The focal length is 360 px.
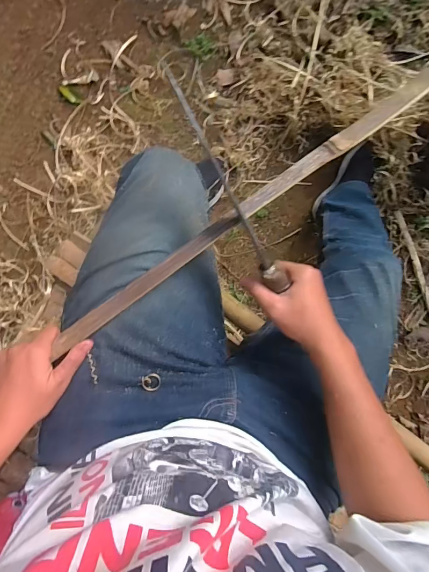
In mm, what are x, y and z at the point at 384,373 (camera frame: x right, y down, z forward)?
(247, 126, 536)

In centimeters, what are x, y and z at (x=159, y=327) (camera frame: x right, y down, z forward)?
(-6.4, 4.6, 42.1)

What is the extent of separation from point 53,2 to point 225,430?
3.749 feet

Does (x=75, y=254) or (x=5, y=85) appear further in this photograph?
(x=5, y=85)

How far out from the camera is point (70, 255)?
1.727 feet

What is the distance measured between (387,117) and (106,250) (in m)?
0.374

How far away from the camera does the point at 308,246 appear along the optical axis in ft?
3.413

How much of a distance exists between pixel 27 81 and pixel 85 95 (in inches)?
6.33

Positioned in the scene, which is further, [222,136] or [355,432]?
[222,136]

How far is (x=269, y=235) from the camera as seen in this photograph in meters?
1.028

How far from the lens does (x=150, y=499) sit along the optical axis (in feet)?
1.031

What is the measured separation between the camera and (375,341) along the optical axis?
0.525m

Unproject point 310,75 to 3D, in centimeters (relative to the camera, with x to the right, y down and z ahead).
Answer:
(24.2, -53.1, 87.2)

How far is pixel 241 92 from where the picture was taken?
3.104 ft

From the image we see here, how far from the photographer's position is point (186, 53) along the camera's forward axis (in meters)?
0.935

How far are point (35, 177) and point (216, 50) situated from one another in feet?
1.996

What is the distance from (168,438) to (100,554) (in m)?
0.118

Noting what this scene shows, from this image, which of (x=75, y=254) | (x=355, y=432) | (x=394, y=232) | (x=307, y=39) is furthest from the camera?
(x=394, y=232)

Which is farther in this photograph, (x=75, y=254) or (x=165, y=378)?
(x=75, y=254)

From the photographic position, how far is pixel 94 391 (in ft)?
1.315

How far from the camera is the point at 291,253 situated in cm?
103.8

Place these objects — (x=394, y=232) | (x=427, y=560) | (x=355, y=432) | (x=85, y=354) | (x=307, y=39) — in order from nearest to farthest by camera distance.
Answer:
(x=427, y=560) < (x=355, y=432) < (x=85, y=354) < (x=307, y=39) < (x=394, y=232)

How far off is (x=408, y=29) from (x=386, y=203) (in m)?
0.473
